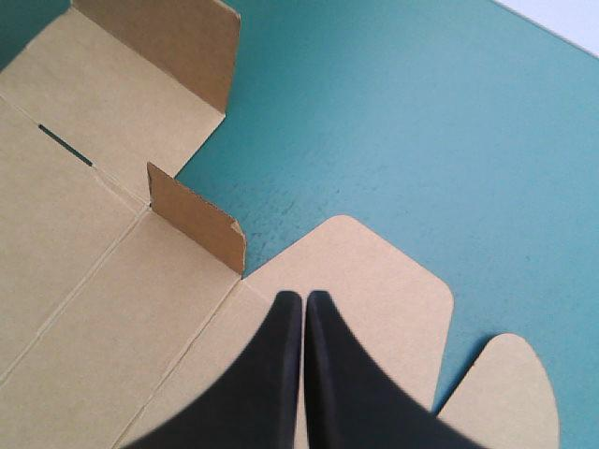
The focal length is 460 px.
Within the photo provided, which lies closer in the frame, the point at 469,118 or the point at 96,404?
the point at 96,404

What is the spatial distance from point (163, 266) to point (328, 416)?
0.33 m

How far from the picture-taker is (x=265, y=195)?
0.40 m

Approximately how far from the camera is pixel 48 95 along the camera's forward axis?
40.4 cm

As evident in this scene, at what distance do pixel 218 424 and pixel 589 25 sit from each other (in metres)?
0.53

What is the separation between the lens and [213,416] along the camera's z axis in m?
0.07

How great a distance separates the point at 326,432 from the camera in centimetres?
6.5

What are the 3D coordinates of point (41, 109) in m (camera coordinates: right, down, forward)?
(-0.220, -0.080, 0.400)

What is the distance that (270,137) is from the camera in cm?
40.8

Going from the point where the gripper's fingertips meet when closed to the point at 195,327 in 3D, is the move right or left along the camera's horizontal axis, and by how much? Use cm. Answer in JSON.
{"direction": "left", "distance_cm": 8.2}

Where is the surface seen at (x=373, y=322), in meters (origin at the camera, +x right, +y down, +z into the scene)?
(0.061, 0.097, 0.376)

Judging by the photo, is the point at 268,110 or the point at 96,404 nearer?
the point at 96,404

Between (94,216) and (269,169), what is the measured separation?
0.15m

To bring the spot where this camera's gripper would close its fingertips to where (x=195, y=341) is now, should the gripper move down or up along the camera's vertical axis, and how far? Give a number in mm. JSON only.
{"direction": "down", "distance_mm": 77}

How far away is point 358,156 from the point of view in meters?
0.41

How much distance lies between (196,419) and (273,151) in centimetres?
34.8

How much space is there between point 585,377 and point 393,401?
1.271ft

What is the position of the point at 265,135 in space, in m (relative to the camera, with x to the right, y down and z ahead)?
(-0.029, -0.060, 0.408)

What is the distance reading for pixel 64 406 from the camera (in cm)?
34.6

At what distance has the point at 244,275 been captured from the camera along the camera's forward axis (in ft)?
1.24

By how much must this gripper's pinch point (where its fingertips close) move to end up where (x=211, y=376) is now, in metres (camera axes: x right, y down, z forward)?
(-0.068, 0.102, 0.235)

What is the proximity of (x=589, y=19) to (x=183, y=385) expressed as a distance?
0.50 meters

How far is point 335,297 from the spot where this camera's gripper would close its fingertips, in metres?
0.26

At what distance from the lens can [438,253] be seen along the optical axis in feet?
1.29
